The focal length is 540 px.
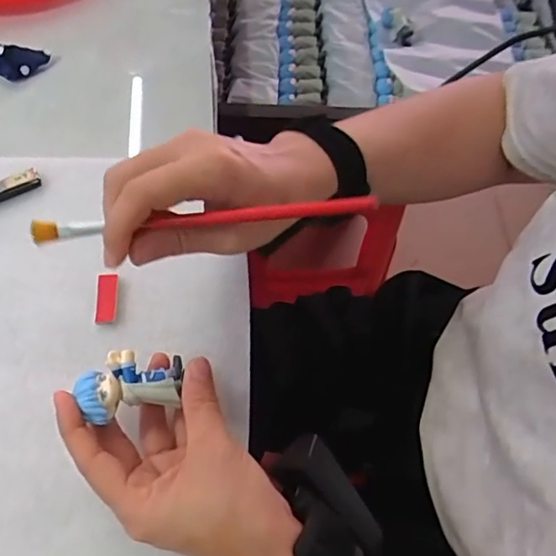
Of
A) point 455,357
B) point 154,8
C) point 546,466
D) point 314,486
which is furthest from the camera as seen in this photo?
point 154,8

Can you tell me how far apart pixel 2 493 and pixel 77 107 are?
30.2cm

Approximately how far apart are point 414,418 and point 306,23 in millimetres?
550

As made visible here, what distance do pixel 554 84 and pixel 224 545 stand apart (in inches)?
12.12

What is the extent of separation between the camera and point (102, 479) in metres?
0.262

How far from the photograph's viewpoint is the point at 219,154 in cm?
25.1

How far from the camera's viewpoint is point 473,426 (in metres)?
0.363

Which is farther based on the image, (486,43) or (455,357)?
(486,43)

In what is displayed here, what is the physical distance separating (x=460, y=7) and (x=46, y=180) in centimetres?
66.2

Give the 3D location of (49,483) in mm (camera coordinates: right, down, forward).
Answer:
(-133, 119, 306)

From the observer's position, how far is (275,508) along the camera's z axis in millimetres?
268

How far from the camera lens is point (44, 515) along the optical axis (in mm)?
299

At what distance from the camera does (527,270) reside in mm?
303

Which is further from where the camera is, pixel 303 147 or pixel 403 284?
pixel 403 284

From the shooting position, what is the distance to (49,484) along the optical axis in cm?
30.6

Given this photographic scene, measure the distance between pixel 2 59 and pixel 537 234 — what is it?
1.386ft

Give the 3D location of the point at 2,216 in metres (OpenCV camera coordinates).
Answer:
(-0.201, -0.045, 0.374)

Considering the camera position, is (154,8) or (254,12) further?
(254,12)

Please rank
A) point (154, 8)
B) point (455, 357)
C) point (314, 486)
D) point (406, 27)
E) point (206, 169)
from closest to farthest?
1. point (206, 169)
2. point (314, 486)
3. point (455, 357)
4. point (154, 8)
5. point (406, 27)

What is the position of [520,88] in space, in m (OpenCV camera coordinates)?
(0.151, -0.120, 0.348)

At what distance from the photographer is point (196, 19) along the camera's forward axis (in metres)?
0.485

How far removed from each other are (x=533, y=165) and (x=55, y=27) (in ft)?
1.331

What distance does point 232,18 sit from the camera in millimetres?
745
